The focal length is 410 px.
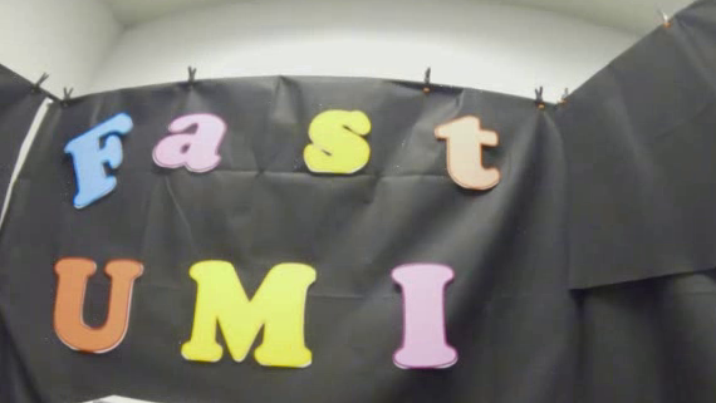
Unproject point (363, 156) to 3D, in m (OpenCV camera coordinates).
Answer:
(0.015, -0.151, 1.175)

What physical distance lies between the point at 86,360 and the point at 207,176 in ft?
2.288

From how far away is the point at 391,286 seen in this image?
0.994m

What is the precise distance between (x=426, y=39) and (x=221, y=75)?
2.906ft

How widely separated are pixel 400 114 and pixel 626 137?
67.4 centimetres

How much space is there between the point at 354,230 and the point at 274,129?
45.9 centimetres

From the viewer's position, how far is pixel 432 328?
93.3 centimetres

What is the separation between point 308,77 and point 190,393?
1.174 meters

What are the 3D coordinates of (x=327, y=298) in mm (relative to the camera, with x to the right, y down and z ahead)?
(-79, 274, 989)

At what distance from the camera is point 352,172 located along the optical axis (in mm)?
1151

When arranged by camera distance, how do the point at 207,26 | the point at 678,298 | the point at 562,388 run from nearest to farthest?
the point at 678,298 < the point at 562,388 < the point at 207,26

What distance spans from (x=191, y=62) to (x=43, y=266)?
1172 millimetres

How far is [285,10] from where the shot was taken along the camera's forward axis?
6.043 feet

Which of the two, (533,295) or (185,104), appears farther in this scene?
(185,104)

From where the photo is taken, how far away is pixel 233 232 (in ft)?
3.512

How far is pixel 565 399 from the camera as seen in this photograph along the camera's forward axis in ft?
2.680

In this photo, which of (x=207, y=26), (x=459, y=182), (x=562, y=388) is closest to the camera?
(x=562, y=388)

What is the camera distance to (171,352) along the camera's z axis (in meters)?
0.915

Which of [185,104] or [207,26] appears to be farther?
[207,26]

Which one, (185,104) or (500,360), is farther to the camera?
(185,104)

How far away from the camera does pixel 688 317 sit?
0.579 m

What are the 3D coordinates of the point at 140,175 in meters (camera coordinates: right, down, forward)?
(-0.667, -0.132, 1.131)

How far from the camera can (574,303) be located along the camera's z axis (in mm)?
937
